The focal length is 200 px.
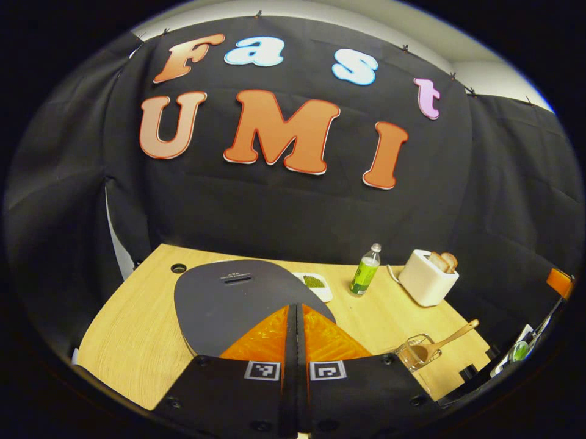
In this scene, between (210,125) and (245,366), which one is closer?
(245,366)

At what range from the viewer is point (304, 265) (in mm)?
776

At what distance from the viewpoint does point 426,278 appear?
54.9cm

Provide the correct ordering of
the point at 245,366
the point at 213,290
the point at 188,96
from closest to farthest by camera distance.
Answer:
1. the point at 245,366
2. the point at 213,290
3. the point at 188,96

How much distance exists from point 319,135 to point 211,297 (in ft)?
2.137

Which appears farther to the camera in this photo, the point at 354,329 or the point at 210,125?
the point at 210,125

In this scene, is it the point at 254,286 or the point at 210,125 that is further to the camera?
the point at 210,125

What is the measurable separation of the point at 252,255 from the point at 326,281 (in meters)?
0.344

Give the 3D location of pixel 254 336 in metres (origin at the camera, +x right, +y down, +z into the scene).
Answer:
(-0.025, 0.085, 0.102)

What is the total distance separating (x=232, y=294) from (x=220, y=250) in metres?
0.590

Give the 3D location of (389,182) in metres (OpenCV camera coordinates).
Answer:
(0.402, -0.179, 0.734)

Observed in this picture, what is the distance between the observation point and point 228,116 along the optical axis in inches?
22.94

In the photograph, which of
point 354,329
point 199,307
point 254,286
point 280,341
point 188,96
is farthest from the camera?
point 188,96

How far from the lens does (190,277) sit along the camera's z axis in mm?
276

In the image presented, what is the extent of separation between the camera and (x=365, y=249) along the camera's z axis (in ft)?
2.791

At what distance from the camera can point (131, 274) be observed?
0.459 meters

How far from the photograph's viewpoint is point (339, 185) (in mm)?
724

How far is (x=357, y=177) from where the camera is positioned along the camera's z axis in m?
0.717

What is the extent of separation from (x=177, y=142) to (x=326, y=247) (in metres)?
0.792

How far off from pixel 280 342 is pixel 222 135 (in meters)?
0.715

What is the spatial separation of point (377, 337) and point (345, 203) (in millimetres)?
563

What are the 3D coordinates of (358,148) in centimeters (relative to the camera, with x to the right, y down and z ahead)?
(24.8, -30.9, 67.2)

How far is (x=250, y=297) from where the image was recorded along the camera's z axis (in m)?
0.268
